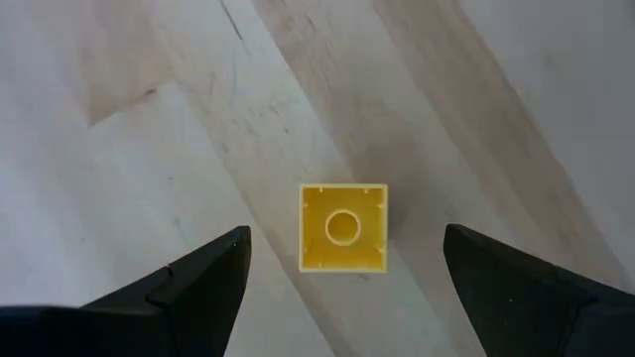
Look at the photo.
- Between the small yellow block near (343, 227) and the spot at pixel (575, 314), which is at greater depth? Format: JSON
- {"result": "small yellow block near (343, 227)"}
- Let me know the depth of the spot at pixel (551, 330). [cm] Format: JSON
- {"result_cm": 6.4}
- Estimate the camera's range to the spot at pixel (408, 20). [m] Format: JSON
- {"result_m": 0.139}
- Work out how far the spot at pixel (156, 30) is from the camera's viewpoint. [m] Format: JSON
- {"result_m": 0.142}
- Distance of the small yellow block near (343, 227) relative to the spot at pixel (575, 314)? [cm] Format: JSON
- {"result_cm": 7.3}
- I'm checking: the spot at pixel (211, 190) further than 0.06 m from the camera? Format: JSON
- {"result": true}
